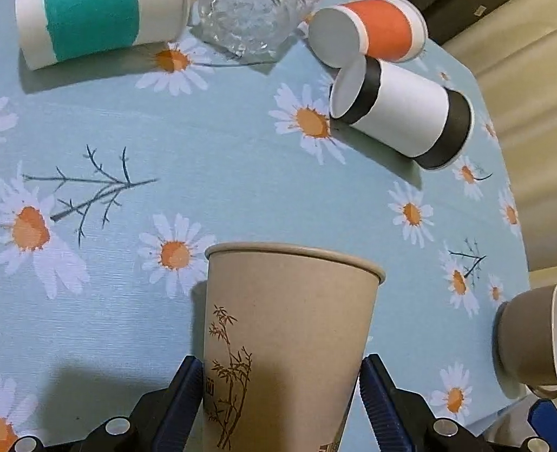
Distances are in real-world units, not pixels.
* **point <503, 286> to point <245, 12> dist:** 0.349 m
* **camera range to point <105, 25>:** 0.135 m
* **how much farther point <503, 286> is than point <245, 12>:** 0.107 m
* **point <139, 186> depth (from camera):** 0.159 m
* **farther from camera (point <303, 163> vs point <208, 432>):** point <303, 163>
* **camera depth of point <132, 9>:** 0.135 m
